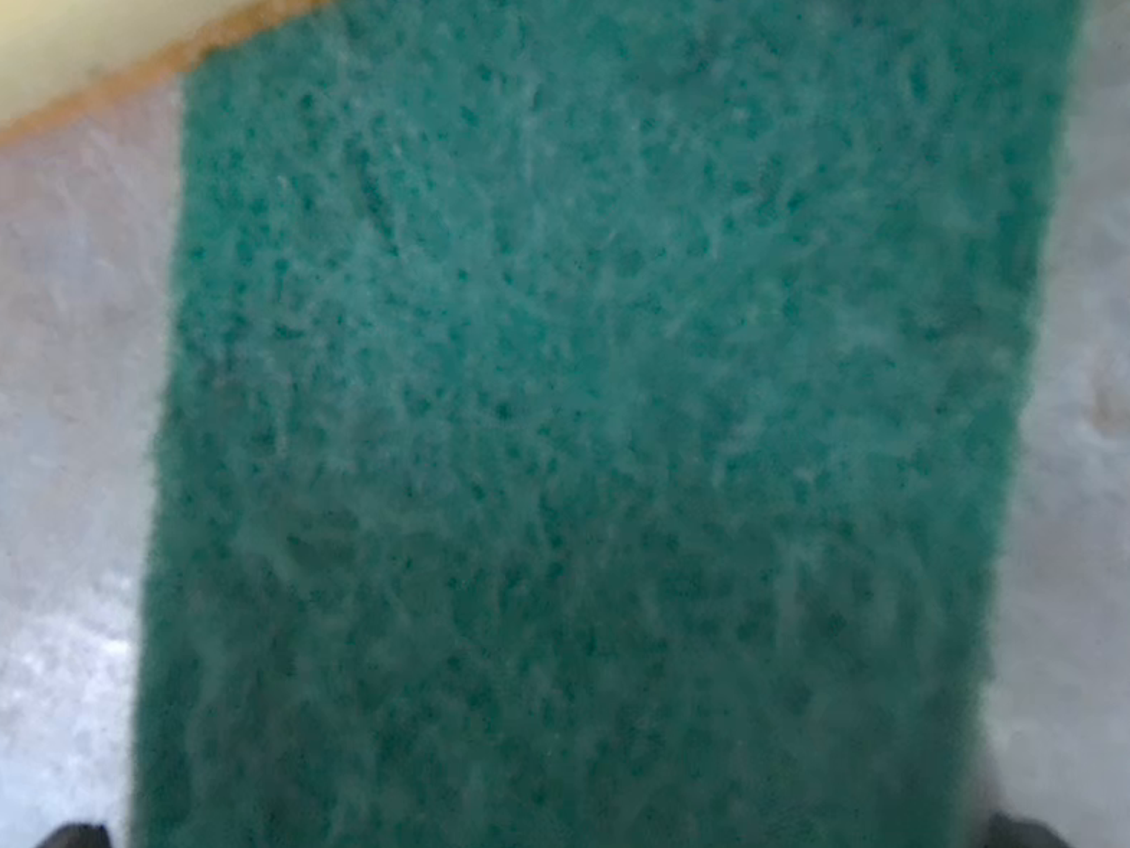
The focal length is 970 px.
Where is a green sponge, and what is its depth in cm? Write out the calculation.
Location: (625, 196)
Opposite edges: (160, 485), (990, 565)
Span in pixels = √((990 - 160)² + (565 - 485)²) = 834 px
Real span ≈ 6.7 cm
Distance from the camera = focal length × real span / span in pixels = 970 × 6.7 / 834 = 7.8 cm
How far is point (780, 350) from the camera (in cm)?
7.5
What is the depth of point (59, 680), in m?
0.100
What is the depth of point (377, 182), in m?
0.076
